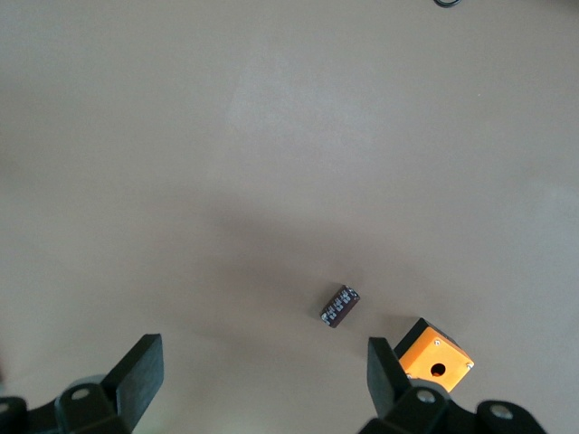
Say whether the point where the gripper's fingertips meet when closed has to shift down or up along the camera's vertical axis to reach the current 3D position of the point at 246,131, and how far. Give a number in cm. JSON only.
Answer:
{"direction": "up", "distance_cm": 18.6}

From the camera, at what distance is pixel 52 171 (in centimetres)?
52.7

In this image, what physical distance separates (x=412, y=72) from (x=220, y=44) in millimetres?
274

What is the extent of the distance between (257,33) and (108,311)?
48.6cm

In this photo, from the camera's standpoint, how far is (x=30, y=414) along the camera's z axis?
102mm

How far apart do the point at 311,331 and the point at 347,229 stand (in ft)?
0.575

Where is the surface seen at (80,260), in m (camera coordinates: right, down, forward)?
(-0.335, 0.067, 0.550)

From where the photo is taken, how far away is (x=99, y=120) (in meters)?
0.512

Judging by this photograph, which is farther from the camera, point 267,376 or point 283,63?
point 267,376

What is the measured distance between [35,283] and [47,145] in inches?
8.79

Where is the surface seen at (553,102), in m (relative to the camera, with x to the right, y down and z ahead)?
(0.370, -0.164, 0.491)

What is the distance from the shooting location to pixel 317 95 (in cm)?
49.8

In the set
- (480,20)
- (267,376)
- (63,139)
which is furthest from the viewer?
(267,376)

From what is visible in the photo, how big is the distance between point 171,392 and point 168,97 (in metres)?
0.477

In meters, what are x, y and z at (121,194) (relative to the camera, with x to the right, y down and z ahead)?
(-0.259, -0.036, 0.530)

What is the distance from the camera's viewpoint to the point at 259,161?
516 millimetres

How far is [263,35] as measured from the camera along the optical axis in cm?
48.6

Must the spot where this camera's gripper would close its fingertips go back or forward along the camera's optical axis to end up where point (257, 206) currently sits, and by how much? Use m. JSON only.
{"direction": "forward", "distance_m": 0.364}

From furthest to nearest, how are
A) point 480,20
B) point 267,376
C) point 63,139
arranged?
point 267,376
point 63,139
point 480,20

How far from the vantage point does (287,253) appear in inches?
21.20

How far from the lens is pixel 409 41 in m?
0.482

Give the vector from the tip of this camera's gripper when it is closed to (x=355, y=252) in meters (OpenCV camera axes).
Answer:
(0.109, -0.007, 0.371)

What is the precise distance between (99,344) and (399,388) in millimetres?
600

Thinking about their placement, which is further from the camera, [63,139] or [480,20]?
[63,139]

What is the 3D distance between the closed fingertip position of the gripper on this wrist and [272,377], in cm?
45.9

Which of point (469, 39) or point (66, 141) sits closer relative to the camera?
point (469, 39)

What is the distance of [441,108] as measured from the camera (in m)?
0.496
